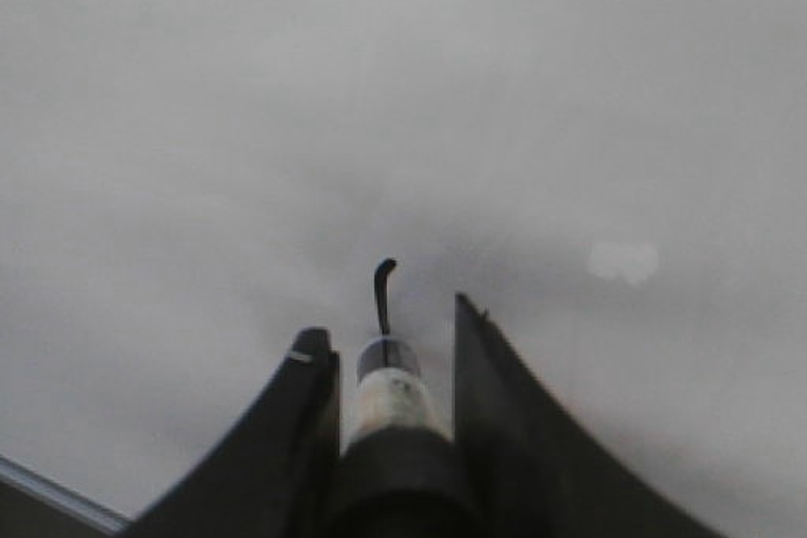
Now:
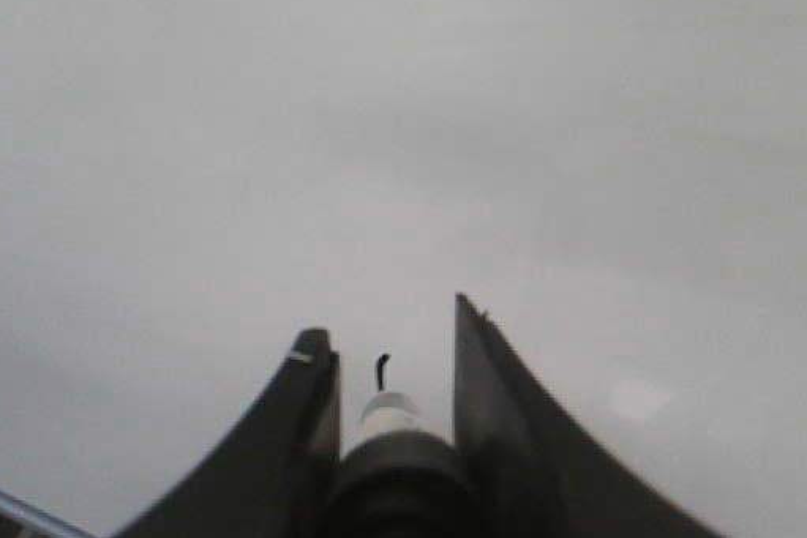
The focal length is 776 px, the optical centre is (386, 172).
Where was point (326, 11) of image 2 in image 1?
out of view
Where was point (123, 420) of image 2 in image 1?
[4, 332]
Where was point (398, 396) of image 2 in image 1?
moved
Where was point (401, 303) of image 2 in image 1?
[400, 188]
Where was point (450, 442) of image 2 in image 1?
on the gripper
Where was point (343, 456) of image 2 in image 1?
on the gripper
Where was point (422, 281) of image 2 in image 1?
[436, 153]
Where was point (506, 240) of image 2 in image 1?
[597, 82]
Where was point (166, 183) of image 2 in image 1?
out of view
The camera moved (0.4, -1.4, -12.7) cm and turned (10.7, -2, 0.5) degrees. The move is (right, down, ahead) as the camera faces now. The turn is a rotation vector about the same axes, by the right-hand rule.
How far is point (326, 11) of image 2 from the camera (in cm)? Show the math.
Same point in image 1: out of view, so can't triangulate
Estimated depth ≈ 28.2 cm
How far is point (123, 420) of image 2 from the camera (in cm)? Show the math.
Same point in image 1: (4, 332)
Lens distortion: small
Corrected for the turn = (4, 332) rotated by (-10.7, 2, -0.5) degrees = (18, 490)
Parallax in x = 18 − 123 = -105 px
Pixels from centre = 18 − 386 = -368 px
Depth = (focal length × move right − pixels from centre × move ahead) / parallax = (776 × 0.4 − (-368) × (-12.7)) / (-105) = (310.4 − 4673.6) / (-105) = -4363.2 / (-105) = 41.6 cm
